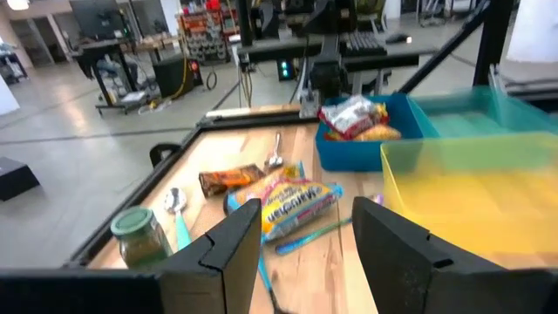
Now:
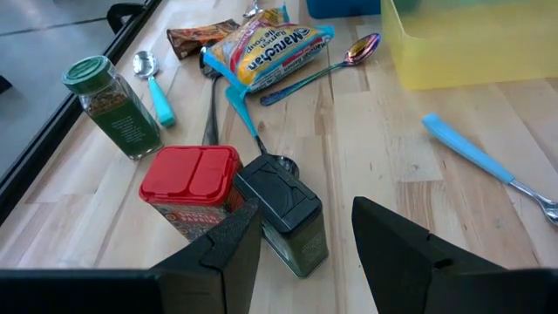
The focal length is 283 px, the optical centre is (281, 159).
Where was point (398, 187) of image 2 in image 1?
out of view
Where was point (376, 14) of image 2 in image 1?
[379, 172]
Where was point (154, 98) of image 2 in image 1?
[179, 233]
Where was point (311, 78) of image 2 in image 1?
[323, 231]
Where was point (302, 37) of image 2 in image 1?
[316, 195]
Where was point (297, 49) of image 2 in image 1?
[311, 204]
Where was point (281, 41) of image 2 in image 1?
[297, 197]
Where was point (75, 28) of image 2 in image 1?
[112, 139]
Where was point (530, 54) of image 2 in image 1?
[515, 233]
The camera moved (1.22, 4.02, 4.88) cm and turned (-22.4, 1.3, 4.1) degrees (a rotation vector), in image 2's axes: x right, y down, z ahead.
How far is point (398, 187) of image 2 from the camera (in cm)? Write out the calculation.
In image 1: out of view, so can't triangulate
Estimated depth ≈ 24.7 cm
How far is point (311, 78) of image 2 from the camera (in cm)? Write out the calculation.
In image 1: (323, 231)
Lens distortion: small
Corrected for the turn = (323, 231) rotated by (22.4, -1.3, -4.1) degrees = (317, 116)
Parallax in y = 116 - 78 = 38 px
Pixels from centre = 116 - 159 = -43 px
Depth = (focal length × move down - pixels from centre × move ahead) / parallax = (283 × 4.02 - (-43) × 4.88) / 38 = (1137.66 - (-209.84)) / 38 = 1347.5 / 38 = 35.5 cm
